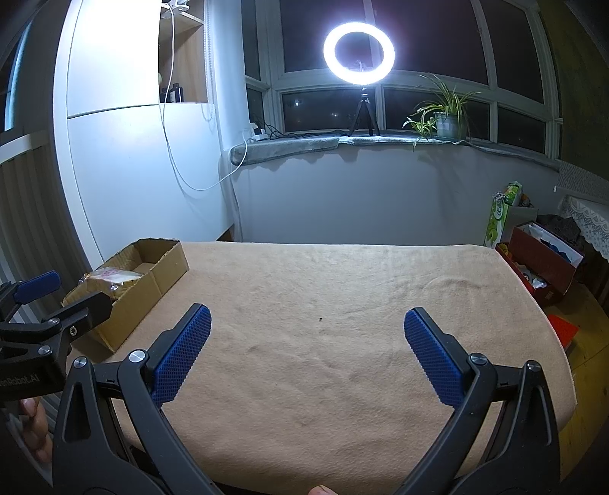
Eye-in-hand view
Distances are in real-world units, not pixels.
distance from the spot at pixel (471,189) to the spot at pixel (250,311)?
About 34.9 inches apart.
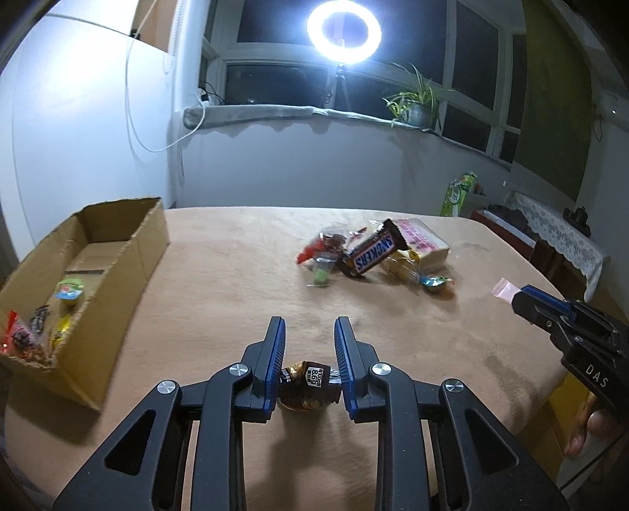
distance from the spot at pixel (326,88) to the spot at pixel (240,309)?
About 61.1 inches apart.
